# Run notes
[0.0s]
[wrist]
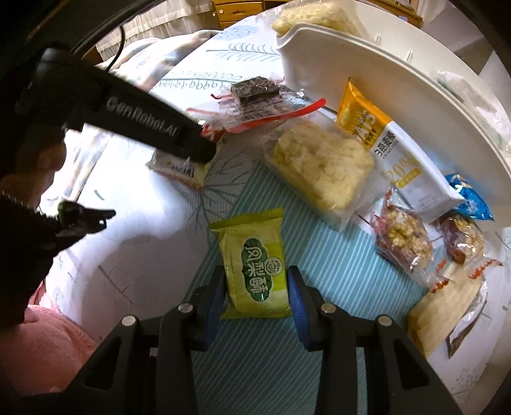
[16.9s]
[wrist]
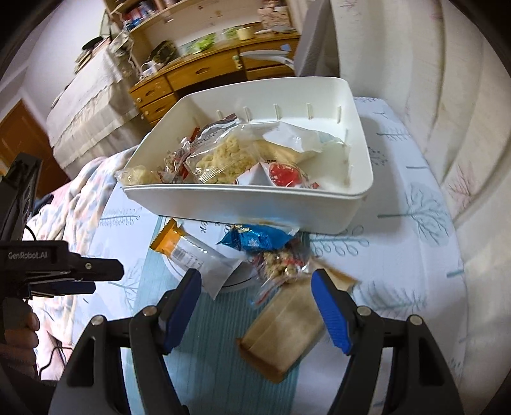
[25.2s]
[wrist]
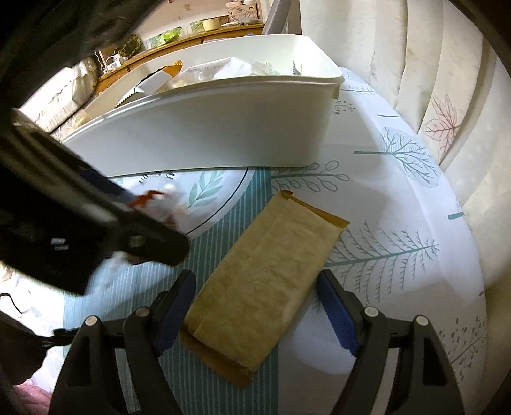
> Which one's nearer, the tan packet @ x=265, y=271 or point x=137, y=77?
tan packet @ x=265, y=271
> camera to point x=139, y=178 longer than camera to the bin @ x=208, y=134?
Yes.
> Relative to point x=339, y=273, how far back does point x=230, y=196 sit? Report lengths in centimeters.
3.9
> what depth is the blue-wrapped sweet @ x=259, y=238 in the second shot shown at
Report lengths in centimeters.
18.7
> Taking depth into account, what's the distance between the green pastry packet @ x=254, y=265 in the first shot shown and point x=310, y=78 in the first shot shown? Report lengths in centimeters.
15.3
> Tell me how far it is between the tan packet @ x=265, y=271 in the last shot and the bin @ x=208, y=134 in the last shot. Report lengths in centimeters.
11.1
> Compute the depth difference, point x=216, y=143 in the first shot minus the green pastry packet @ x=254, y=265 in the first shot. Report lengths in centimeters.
3.8
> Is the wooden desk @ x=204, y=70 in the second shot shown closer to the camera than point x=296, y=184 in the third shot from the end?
No.
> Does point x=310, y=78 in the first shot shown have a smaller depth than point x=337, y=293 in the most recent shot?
No.
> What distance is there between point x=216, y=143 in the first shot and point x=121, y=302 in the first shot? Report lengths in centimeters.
17.2
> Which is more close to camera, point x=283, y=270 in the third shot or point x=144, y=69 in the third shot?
point x=283, y=270 in the third shot
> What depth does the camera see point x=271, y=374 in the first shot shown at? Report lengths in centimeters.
11.6
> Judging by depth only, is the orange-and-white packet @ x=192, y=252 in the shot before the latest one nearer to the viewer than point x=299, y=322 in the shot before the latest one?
No.
